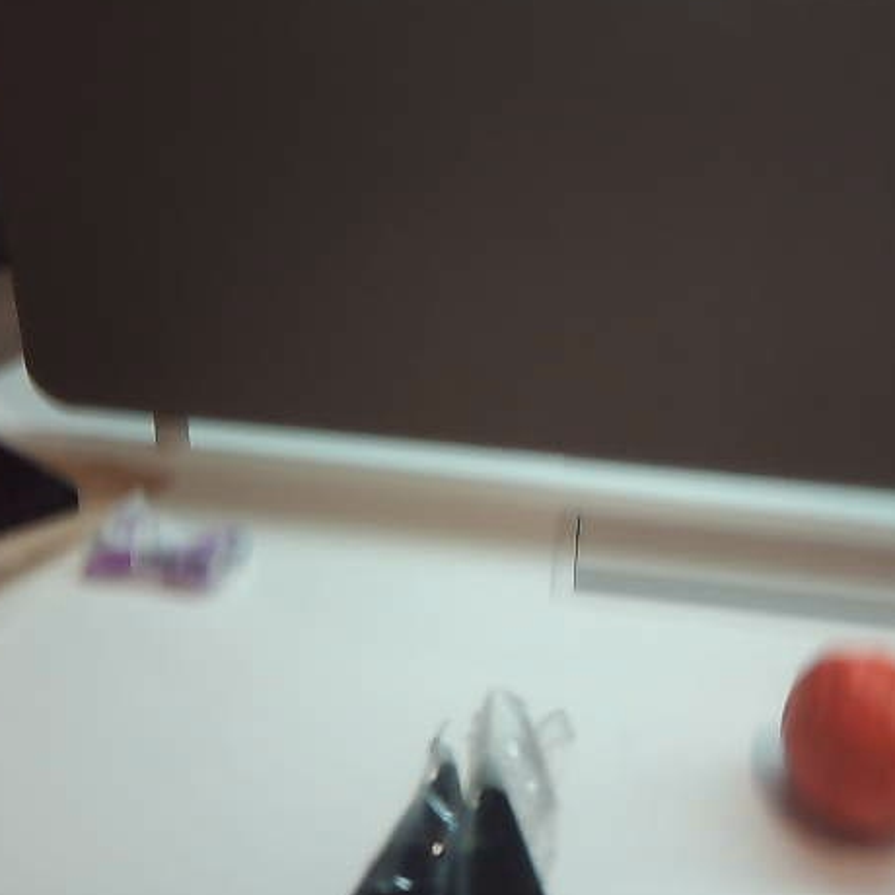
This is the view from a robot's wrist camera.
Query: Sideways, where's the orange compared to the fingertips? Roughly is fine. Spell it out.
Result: right by fourteen centimetres
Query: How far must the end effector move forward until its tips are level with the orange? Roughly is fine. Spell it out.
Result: nineteen centimetres
